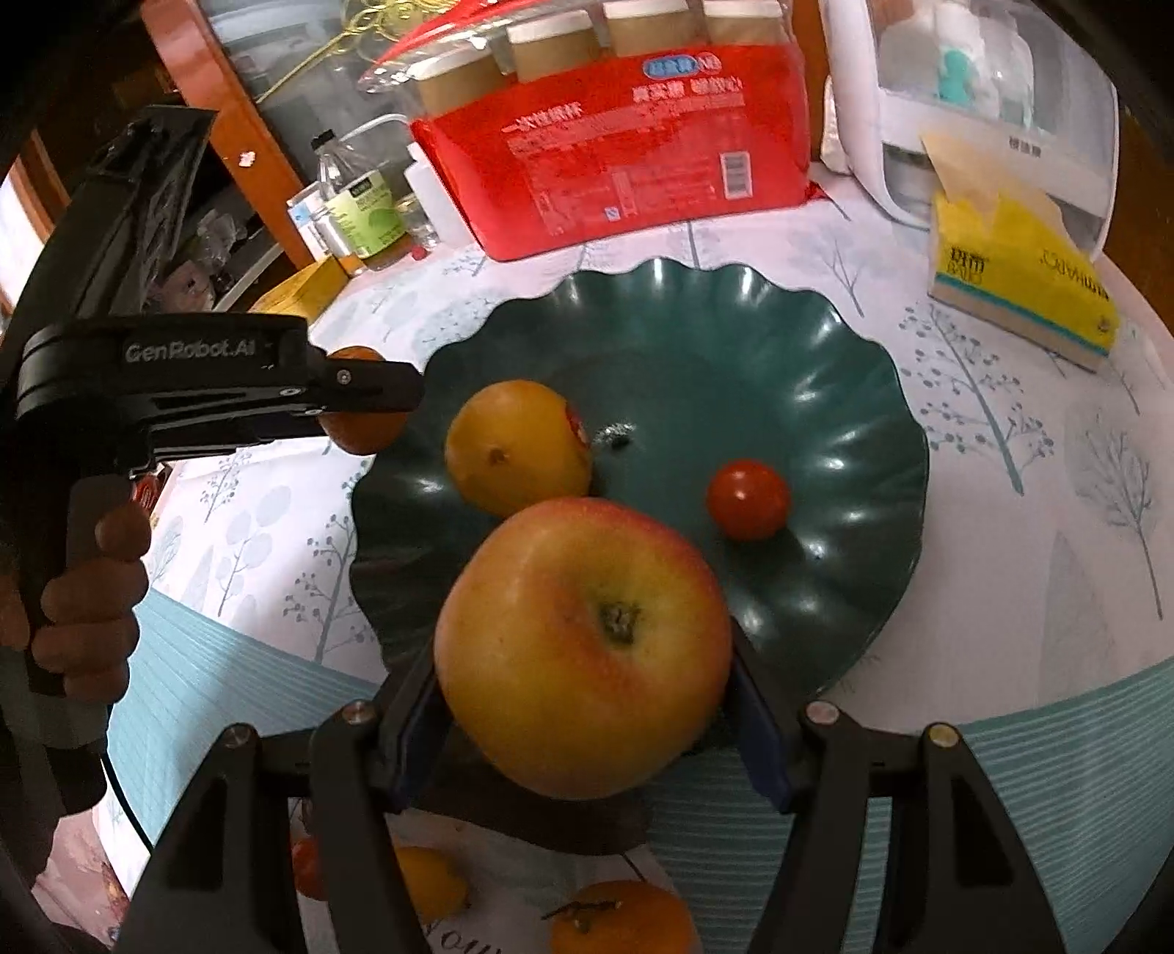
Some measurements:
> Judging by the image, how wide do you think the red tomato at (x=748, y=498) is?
Best guess: 2.6cm.
